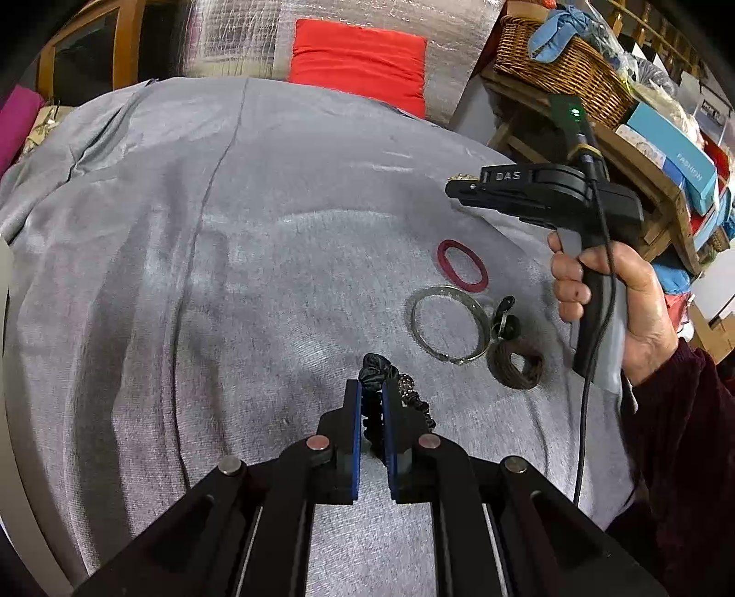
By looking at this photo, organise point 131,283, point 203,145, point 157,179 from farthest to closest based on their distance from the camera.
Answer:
1. point 203,145
2. point 157,179
3. point 131,283

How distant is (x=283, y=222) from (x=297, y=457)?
0.200 m

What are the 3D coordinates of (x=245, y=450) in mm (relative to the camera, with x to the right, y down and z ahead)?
(-59, 66, 117)

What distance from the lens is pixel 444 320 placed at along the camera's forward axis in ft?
0.639

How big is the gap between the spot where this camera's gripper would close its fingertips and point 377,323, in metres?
0.059

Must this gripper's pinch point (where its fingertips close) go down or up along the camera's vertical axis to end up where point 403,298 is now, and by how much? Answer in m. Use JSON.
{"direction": "up", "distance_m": 0.047}

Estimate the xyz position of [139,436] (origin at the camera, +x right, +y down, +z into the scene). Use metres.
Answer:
(-0.117, 0.062, 0.100)

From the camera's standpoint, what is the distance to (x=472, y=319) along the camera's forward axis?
0.659 feet

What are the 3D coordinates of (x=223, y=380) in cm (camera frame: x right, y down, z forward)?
(-7.7, 3.5, 13.4)

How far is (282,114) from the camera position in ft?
1.295

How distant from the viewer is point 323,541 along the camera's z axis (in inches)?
4.00

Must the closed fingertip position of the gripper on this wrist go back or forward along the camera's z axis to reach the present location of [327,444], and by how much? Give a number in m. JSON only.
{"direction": "back", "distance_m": 0.051}

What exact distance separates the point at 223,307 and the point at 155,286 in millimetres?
55

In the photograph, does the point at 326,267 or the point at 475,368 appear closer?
the point at 475,368

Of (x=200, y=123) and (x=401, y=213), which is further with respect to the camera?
(x=200, y=123)

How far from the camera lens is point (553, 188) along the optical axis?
0.134 m

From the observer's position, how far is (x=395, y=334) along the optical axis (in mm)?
180

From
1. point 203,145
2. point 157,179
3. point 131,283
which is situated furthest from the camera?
point 203,145

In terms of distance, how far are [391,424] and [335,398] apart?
2.40 inches

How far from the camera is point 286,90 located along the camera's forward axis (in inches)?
16.47

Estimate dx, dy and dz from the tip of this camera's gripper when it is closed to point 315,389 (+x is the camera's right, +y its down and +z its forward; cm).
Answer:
(-2.8, 0.5, 1.6)

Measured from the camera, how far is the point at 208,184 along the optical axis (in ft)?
0.765

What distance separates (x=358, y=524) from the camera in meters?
0.111

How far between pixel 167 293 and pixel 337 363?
122 mm

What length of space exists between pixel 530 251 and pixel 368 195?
20.3 cm

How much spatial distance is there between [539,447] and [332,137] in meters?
0.458

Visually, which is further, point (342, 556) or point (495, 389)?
point (495, 389)
